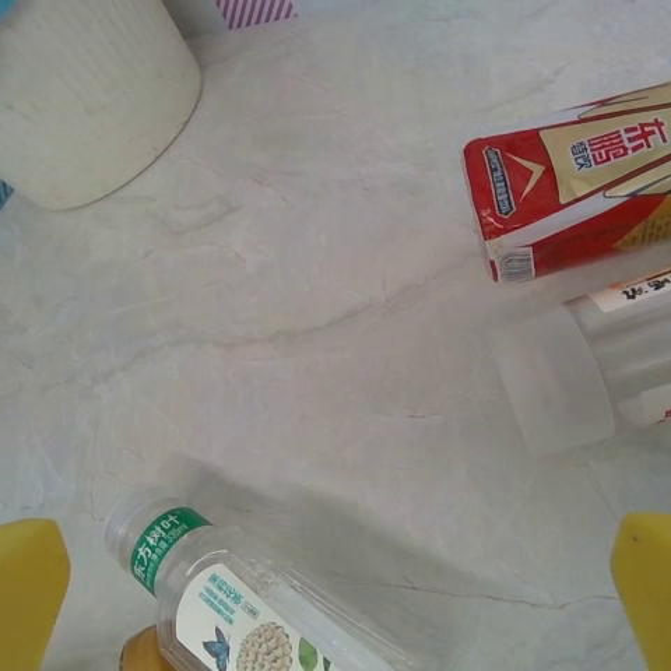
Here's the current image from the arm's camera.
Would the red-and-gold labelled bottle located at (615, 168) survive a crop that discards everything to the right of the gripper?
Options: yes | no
no
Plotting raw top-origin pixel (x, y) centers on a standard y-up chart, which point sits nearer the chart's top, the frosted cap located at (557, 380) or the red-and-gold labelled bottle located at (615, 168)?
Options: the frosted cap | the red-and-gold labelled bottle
the frosted cap
